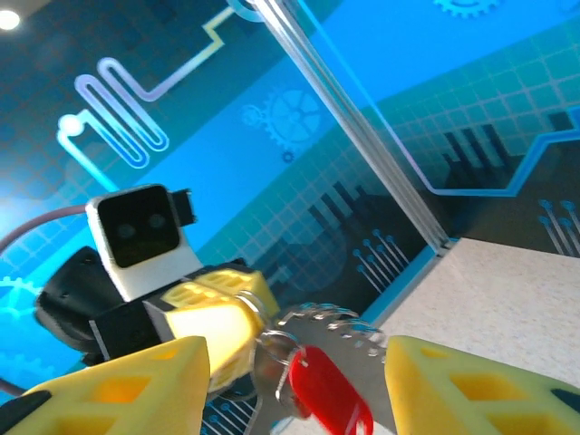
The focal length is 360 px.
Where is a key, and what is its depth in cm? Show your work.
Position in the image: (328, 399)
Edge pixels: (309, 414), (348, 381)
Size in the image = sqrt((348 - 309)^2 + (414 - 381)^2) = 51 px
Physical size ≈ 1.8 cm
Depth = focal length * physical size / size in the image = 360 * 1.8 / 51 = 12.7 cm
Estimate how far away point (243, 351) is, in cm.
14.6
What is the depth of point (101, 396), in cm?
6.9
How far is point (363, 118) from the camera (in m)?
0.834
